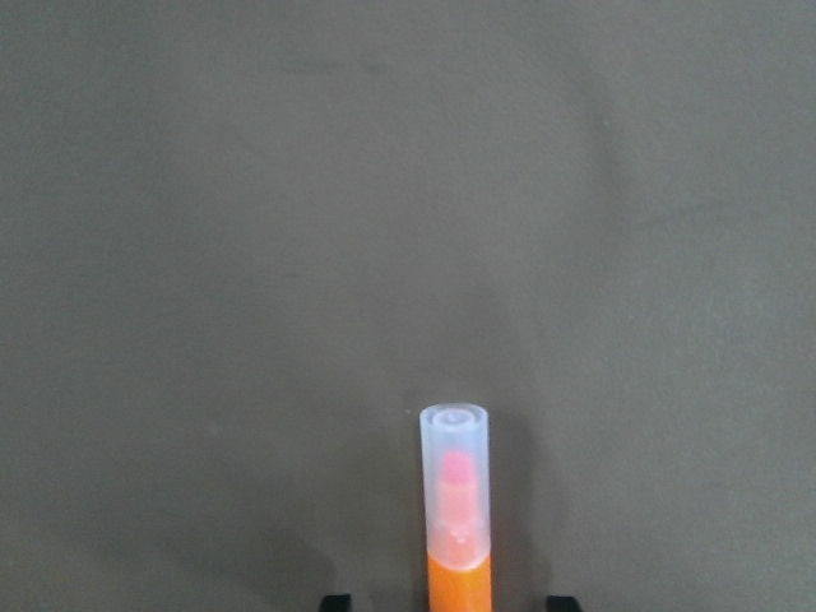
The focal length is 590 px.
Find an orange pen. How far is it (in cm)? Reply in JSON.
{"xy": [457, 509], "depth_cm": 14.0}
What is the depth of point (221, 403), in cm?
14.9
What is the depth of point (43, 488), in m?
0.156
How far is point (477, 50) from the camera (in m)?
0.127
